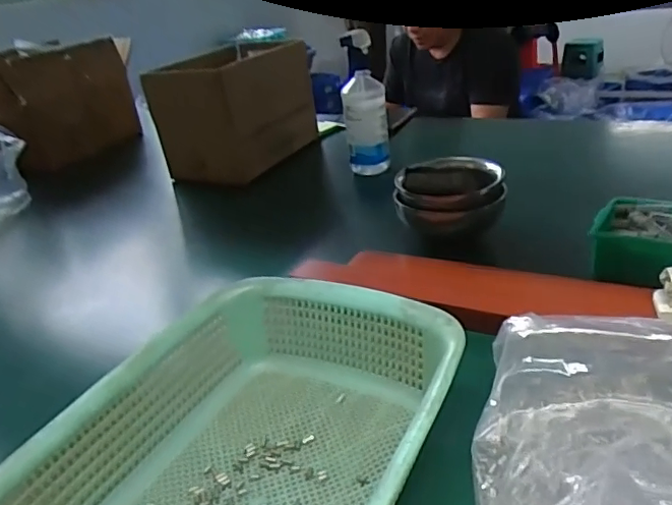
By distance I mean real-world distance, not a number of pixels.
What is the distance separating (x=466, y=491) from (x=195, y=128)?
0.673 meters

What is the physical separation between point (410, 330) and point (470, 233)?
10.68 inches

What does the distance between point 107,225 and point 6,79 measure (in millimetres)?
358

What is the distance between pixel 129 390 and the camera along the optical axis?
15.77 inches

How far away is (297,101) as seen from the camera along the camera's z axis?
0.965m

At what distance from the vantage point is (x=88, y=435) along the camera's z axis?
37.5cm

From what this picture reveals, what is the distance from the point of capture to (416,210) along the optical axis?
667 millimetres

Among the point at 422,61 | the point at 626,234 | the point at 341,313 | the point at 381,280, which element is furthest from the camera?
the point at 422,61

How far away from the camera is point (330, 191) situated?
1.122 m

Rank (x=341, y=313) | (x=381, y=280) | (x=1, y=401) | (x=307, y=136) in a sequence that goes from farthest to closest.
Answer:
(x=1, y=401) → (x=307, y=136) → (x=381, y=280) → (x=341, y=313)

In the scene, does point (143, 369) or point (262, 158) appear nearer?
point (143, 369)

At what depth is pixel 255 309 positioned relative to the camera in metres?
0.478

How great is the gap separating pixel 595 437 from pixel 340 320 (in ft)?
0.658

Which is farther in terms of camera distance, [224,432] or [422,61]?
[422,61]

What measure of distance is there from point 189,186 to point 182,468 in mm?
637

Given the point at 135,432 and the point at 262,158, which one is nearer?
the point at 135,432

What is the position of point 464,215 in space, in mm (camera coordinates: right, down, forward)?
(142, -41, 629)

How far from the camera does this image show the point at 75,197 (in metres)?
1.052

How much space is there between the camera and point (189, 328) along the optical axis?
0.442m

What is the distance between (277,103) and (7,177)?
0.410 metres

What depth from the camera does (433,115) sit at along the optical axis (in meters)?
1.659

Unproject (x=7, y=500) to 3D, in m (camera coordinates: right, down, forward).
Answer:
(-0.186, 0.141, 0.330)

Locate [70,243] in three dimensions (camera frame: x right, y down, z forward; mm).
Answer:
(-526, -17, 1150)
